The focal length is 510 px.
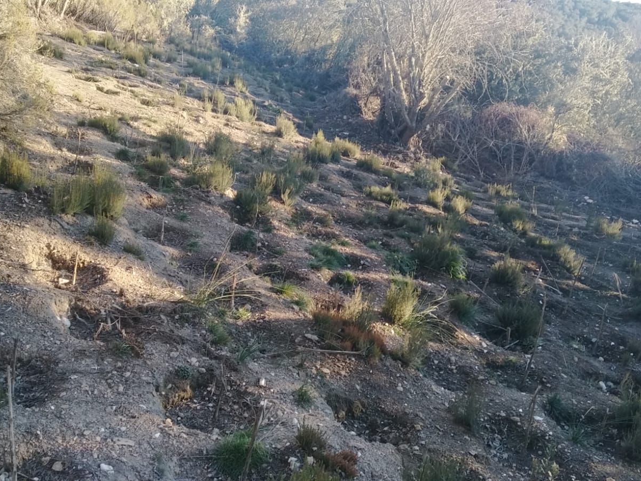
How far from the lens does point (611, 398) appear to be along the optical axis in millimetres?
5436

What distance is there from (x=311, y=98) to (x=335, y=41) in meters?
5.51

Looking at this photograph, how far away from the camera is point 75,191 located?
524cm

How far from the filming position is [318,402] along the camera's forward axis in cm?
415

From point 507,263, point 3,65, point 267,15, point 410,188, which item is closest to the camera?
point 3,65

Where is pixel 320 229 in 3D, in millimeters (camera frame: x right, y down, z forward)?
(2, -186, 8158)

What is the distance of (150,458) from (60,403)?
0.71 metres

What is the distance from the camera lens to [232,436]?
337cm

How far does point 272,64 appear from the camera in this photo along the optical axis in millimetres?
27736

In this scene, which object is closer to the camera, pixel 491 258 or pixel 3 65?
pixel 3 65

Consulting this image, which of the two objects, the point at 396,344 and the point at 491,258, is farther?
the point at 491,258

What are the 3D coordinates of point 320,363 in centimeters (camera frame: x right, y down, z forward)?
(0, 113, 467)

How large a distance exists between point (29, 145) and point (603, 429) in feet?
23.7

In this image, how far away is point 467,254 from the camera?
8.86m

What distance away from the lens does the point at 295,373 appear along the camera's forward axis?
441 centimetres

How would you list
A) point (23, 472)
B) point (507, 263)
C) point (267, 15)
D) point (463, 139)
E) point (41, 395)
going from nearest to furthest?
point (23, 472)
point (41, 395)
point (507, 263)
point (463, 139)
point (267, 15)

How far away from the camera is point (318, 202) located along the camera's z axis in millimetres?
9485

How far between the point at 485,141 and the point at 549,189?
247 cm

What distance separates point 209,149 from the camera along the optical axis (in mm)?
9432

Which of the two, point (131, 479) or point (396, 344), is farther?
point (396, 344)

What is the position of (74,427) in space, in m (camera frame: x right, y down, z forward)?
(-1.51, 1.15, 3.09)

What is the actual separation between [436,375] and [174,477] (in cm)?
296

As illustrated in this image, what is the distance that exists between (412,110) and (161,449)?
1374 cm
